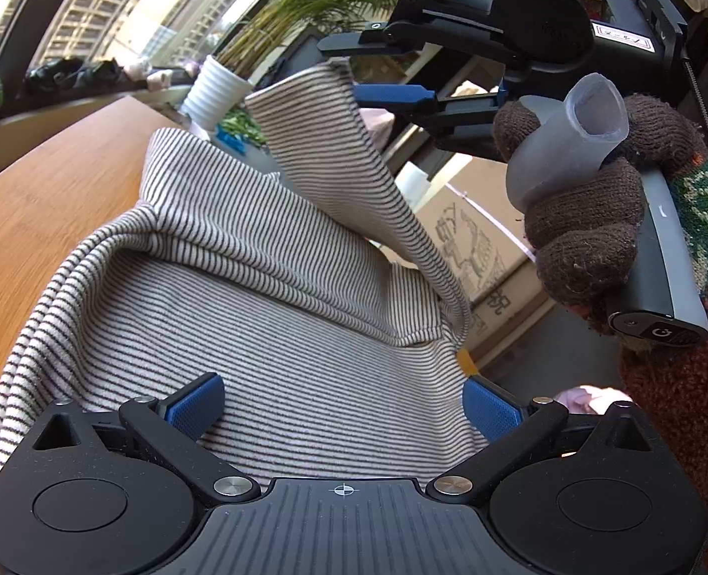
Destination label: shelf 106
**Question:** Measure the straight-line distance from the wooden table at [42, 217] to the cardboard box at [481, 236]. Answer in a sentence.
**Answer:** It comes to 78.7 cm.

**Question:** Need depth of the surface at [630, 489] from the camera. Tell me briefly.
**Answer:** Around 4.8 cm.

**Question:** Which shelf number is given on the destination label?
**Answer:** The destination label gives shelf 106.

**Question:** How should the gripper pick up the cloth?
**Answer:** Pinch it gently by an edge or corner and lift slowly so it doesn't bunch up.

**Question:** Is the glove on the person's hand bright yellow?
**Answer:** No, the glove is brown.

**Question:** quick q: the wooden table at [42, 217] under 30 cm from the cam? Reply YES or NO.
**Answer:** YES

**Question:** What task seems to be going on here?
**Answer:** Someone seems to be using hand-held grippers to fold or spread out a piece of cloth on a table.

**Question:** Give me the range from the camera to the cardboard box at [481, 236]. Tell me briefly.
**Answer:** 78.7 cm, roughly.

